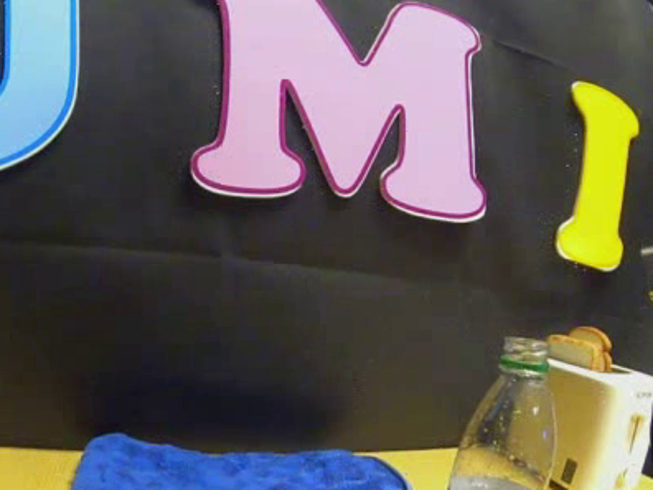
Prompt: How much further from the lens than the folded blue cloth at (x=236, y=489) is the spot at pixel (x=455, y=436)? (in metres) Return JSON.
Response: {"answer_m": 0.239}

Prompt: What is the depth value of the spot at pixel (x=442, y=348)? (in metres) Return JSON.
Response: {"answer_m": 0.661}

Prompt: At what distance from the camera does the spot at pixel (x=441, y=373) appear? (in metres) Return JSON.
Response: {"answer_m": 0.670}

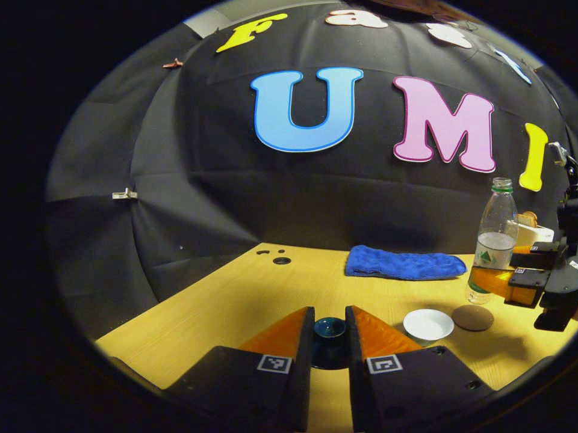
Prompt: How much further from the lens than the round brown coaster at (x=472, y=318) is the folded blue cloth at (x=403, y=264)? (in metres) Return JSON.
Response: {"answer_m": 0.277}

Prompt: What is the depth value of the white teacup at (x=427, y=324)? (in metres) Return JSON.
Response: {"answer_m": 0.188}

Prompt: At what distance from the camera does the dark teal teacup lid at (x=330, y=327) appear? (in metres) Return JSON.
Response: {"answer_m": 0.110}

